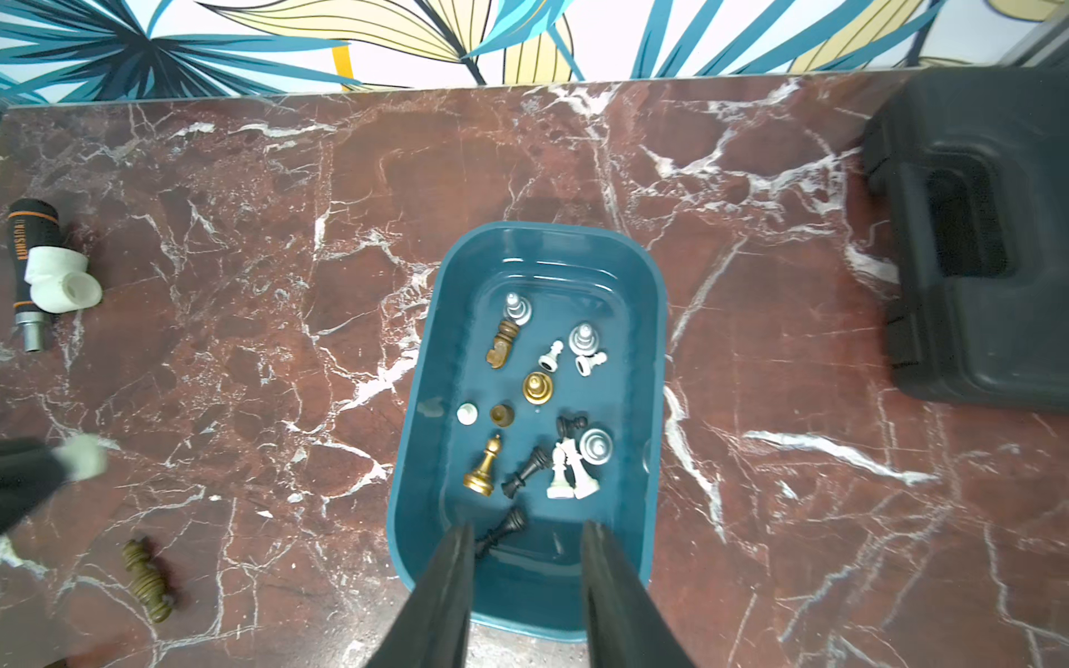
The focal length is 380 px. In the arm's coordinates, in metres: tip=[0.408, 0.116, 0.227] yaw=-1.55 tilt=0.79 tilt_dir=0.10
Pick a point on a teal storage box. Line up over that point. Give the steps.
Teal storage box: at (416, 463)
Where the gripper would land: (549, 492)
Offset right in the image ≈ -0.093 m
Offset up in the image ≈ 0.018 m
Image right, in the arm's axes = (cos(yaw), sin(yaw)) = (cos(-1.55), sin(-1.55)) = (0.021, -1.000)
Image up, in the arm's axes = (-sin(yaw), cos(yaw)) = (1.000, 0.021)
Move = offset right * image right + offset up * image up = -0.093 * (0.021, -1.000) + 0.018 * (1.000, 0.021) = (0.016, 0.093) m
Goal = tip + move = (0.408, 0.116) + (0.016, 0.093) = (0.424, 0.209) m
Distance to move = sqrt(0.016^2 + 0.093^2) = 0.094 m
Lined up before moving (within 0.02 m)? 0.094 >= 0.02, so no
